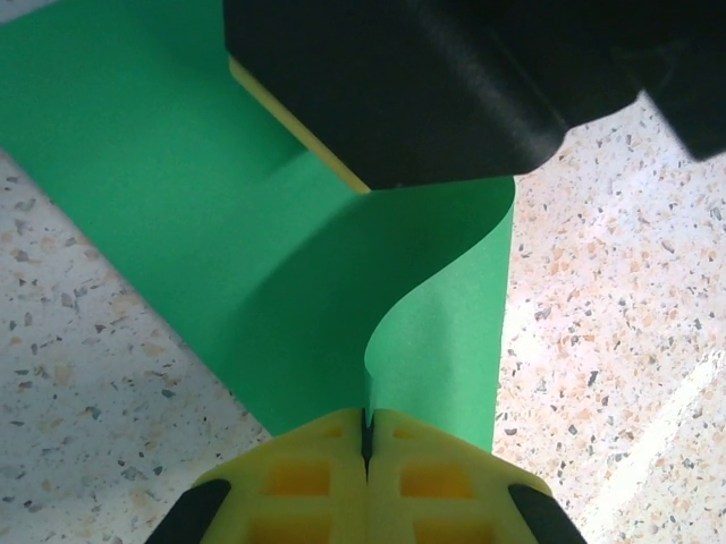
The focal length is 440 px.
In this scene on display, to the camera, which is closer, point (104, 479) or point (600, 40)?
point (600, 40)

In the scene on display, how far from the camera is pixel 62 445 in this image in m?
0.104

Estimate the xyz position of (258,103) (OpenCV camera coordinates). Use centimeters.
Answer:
(-2.7, -4.3, 11.4)

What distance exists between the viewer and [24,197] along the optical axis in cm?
10.4

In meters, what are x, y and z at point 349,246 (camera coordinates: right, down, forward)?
(-0.003, -0.006, 0.116)

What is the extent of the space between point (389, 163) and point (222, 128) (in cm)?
5.5

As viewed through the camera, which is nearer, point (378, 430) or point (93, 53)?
point (378, 430)

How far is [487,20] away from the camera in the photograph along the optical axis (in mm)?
56

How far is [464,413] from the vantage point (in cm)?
10.4

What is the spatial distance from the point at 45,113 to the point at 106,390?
2.67 inches

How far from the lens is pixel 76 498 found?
0.105m

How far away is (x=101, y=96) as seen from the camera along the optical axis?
0.349 feet

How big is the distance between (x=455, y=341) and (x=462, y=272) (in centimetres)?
1.6

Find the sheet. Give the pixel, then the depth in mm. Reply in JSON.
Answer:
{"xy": [227, 204], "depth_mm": 111}

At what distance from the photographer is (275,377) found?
0.371 ft

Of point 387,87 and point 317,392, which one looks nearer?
point 387,87

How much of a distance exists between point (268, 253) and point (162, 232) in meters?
0.026

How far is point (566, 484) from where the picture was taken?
140mm
